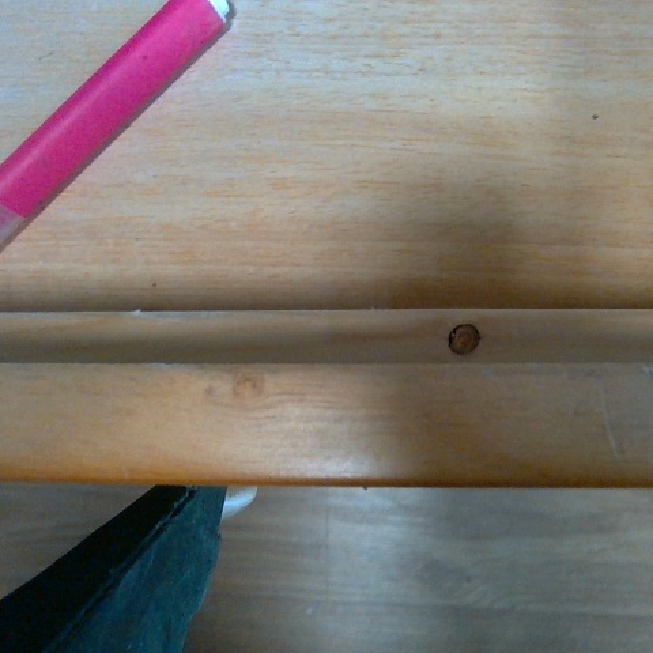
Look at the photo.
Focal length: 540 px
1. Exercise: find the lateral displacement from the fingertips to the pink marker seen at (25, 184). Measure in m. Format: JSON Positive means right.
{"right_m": -0.106}
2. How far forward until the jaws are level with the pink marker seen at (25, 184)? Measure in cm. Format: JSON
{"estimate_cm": 6.7}
